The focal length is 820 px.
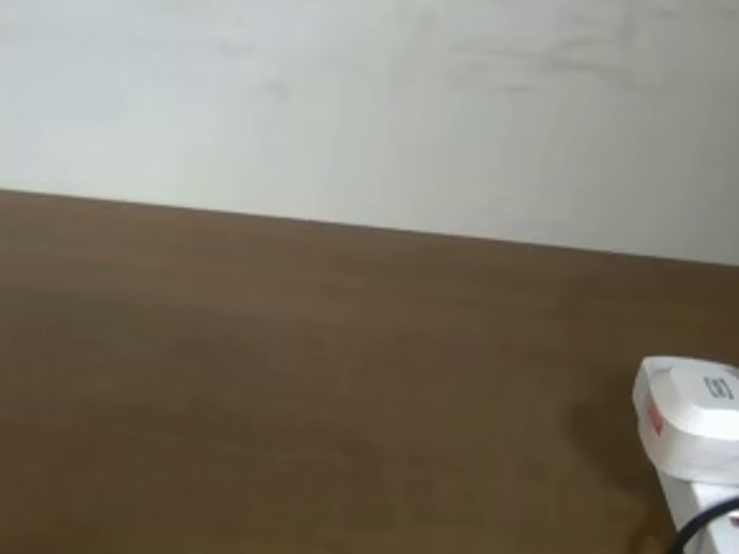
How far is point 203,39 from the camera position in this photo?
22.89 inches

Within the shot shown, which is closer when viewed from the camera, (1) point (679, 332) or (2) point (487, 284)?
(1) point (679, 332)

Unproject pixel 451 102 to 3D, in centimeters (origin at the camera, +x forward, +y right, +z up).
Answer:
(59.2, 5.6, 12.3)

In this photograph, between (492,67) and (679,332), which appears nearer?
(679,332)

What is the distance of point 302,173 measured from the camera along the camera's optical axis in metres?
0.62

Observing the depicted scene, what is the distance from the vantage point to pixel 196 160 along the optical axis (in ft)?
2.03

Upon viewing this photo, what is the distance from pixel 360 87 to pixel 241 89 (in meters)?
0.09

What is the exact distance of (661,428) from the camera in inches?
14.19

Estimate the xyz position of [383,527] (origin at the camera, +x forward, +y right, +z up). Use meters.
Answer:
(0.350, 0.005, -0.107)

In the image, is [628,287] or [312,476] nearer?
[312,476]

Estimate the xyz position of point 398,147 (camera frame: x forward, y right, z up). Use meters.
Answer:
(0.608, 0.019, 0.094)

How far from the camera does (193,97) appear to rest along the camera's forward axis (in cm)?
59.8

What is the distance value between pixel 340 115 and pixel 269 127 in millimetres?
53

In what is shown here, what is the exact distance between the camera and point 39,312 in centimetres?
47.6

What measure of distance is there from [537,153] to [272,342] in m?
0.25

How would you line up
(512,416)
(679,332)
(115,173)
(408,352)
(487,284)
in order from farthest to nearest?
(115,173)
(487,284)
(679,332)
(408,352)
(512,416)

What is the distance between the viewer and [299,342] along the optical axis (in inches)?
18.80

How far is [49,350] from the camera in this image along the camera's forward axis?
44.4cm

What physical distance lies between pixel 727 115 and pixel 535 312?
196 millimetres

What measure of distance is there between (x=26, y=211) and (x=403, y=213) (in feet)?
0.94

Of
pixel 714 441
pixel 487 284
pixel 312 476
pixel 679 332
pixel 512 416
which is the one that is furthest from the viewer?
pixel 487 284

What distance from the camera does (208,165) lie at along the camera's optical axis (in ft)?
2.04

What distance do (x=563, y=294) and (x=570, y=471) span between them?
0.615 feet
